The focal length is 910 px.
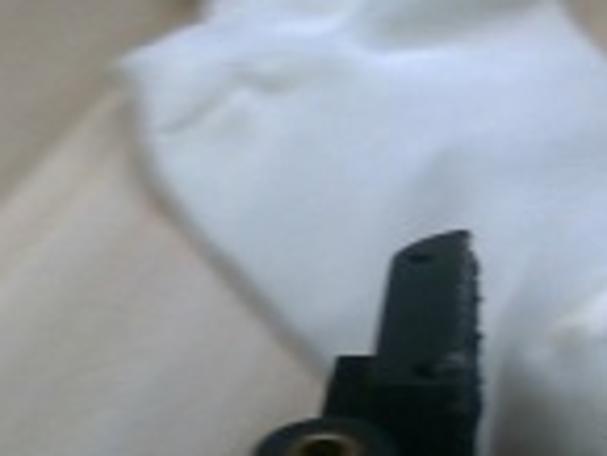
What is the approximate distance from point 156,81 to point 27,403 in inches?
2.38

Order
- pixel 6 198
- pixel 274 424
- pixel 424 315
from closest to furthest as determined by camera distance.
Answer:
1. pixel 424 315
2. pixel 274 424
3. pixel 6 198

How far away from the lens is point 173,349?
0.143 meters

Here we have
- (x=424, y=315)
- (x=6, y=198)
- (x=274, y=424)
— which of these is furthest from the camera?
(x=6, y=198)

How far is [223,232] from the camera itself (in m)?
0.154

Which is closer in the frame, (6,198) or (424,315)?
(424,315)

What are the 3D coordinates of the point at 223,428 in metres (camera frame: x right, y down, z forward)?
(-0.011, 0.029, 0.136)

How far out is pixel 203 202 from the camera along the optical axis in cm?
15.8

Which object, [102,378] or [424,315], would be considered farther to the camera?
[102,378]

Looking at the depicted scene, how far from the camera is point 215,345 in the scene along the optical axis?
5.65 inches

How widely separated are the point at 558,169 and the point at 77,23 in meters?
0.094

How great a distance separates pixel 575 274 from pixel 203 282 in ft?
0.196

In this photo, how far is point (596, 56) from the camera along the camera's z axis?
0.175 m

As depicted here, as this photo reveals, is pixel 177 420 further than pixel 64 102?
No

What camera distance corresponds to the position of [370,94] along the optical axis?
6.65 inches

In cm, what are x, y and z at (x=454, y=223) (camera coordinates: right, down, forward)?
(2.6, -0.1, 15.2)

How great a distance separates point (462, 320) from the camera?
8.3 centimetres

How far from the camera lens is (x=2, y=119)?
16.9cm

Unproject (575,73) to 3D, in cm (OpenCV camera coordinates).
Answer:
(5.3, -3.0, 17.2)

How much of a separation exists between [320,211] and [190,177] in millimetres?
23

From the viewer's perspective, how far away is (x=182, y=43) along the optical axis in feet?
0.565

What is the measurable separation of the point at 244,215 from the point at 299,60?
0.033 m

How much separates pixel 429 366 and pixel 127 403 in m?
0.074
